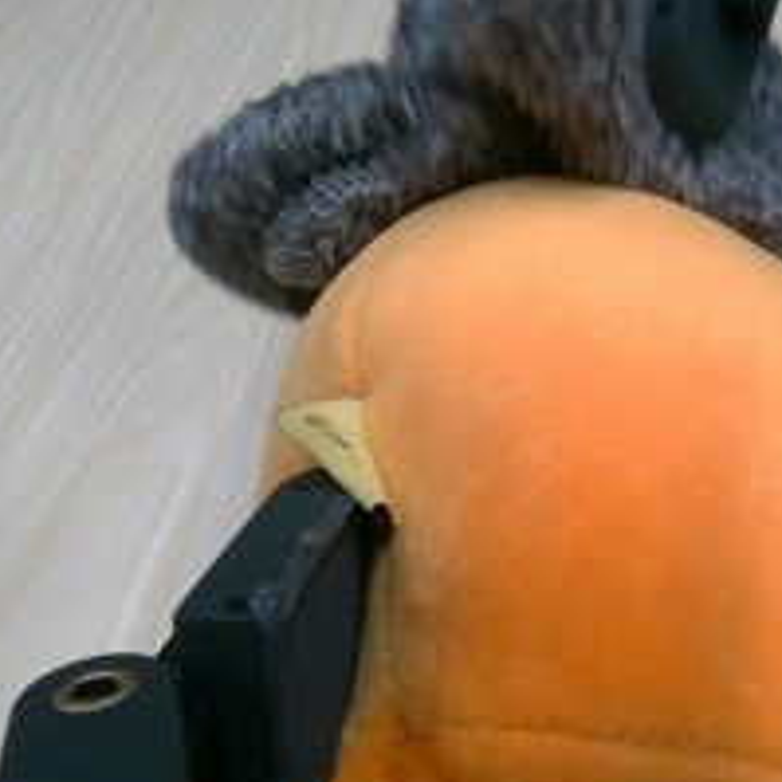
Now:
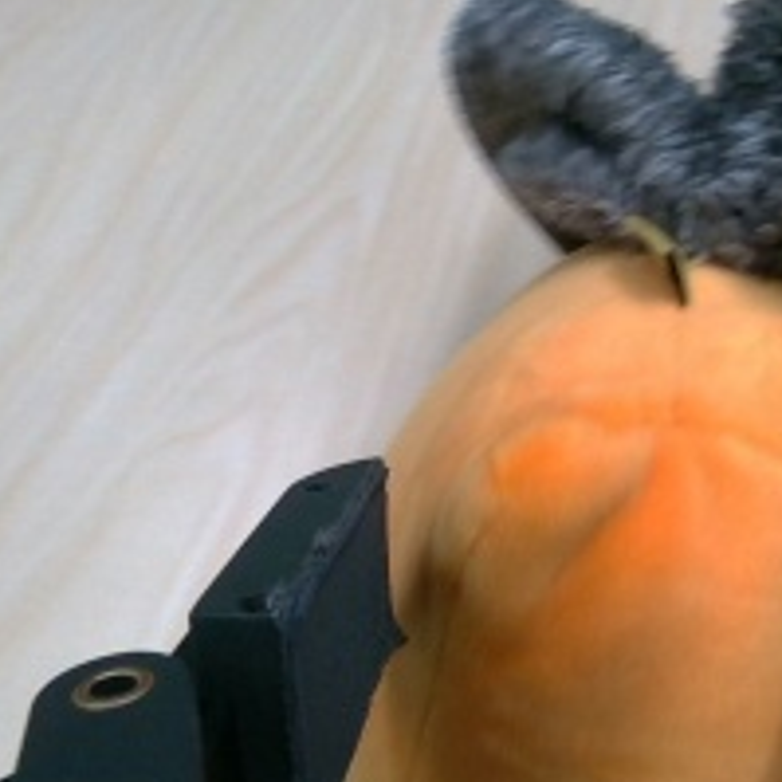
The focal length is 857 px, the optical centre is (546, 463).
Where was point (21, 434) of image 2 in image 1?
out of view
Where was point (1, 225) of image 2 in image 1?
out of view
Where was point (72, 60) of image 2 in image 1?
out of view
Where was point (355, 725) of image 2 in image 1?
on the gripper
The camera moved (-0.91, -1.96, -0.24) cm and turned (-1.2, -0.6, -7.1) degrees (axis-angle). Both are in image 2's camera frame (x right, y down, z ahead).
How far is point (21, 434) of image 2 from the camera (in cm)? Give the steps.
Match in image 1: out of view, so can't triangulate
Depth by eye ~ 24.4 cm
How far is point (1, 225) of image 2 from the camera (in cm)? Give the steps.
Match in image 1: out of view, so can't triangulate
Depth by eye ~ 29.9 cm
